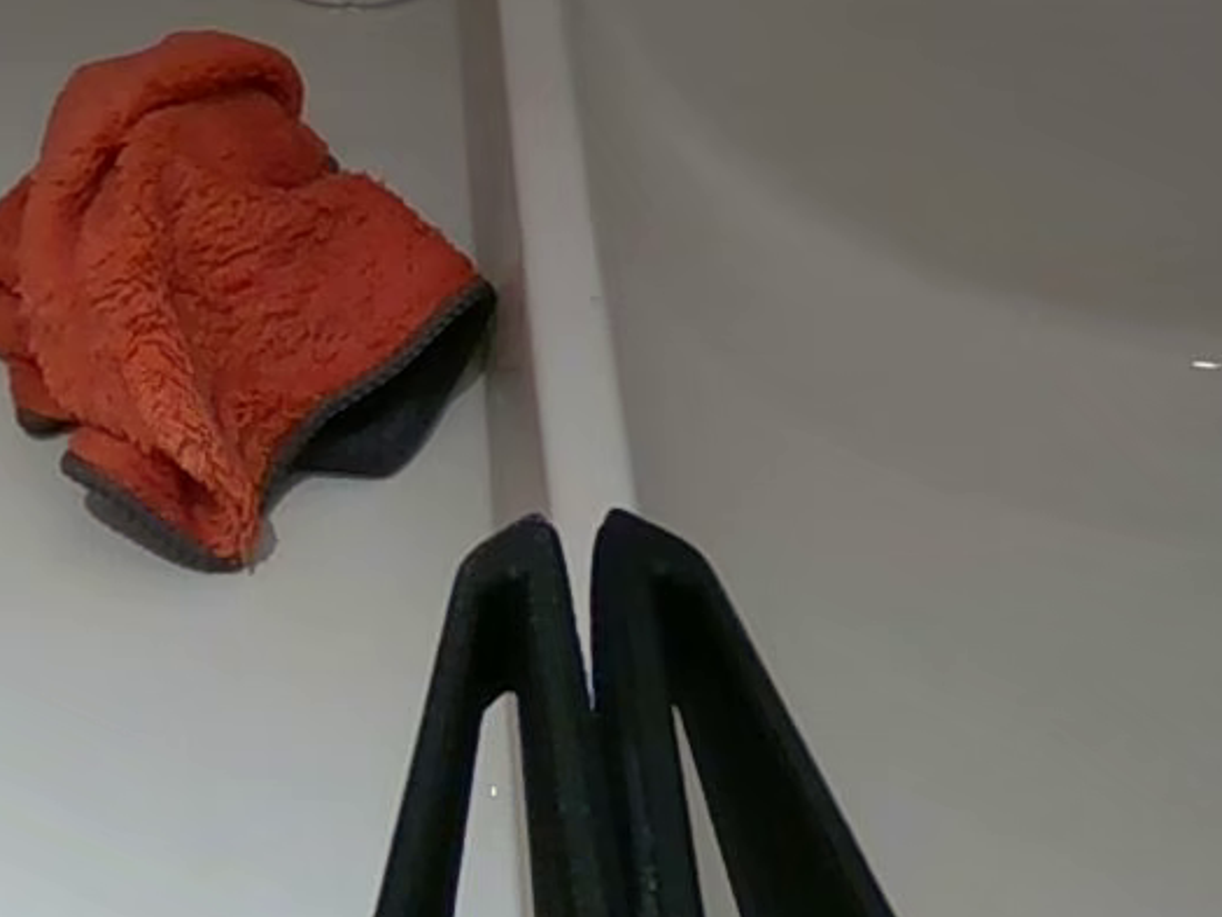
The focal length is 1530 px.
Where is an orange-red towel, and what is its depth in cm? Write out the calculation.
Position in the image: (227, 313)
Endpoints: (47, 123), (361, 474)
Span in the image = √((361 − 47)² + (474 − 123)²) = 471 px
Real span ≈ 10.1 cm
Depth = focal length × real span ÷ span in the image = 1530 × 10.1 ÷ 471 = 32.8 cm
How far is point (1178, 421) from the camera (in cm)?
44.9
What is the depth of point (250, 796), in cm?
29.9
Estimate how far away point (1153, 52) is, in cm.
42.7
